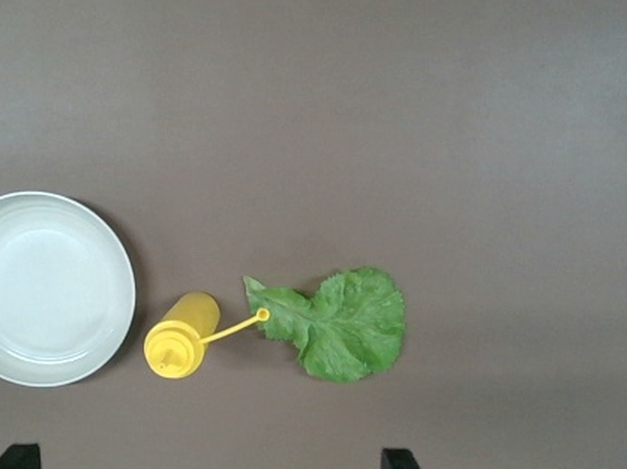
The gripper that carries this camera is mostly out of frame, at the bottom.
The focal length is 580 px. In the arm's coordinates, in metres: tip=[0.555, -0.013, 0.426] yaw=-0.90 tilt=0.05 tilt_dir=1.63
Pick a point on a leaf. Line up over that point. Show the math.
Leaf: pixel (345, 330)
Spot straight below the gripper: (258, 273)
Offset right in the image ≈ 0.086 m
Offset up in the image ≈ -0.056 m
Image right, in the arm's axes = (cos(yaw), sin(yaw)) = (cos(-0.90), sin(-0.90)) = (0.622, -0.783)
Image up, in the arm's axes = (-sin(yaw), cos(yaw)) = (0.783, 0.622)
Move = offset right × image right + offset up × image up = 0.086 × (0.622, -0.783) + (-0.056) × (0.783, 0.622) = (0.010, -0.102) m
New position = tip + move = (0.555, -0.013) + (0.010, -0.102) = (0.565, -0.115) m
Distance to move = √(0.010² + (-0.102)²) = 0.102 m
Lined up already (within 0.02 m)? 0.102 ≥ 0.02, so no
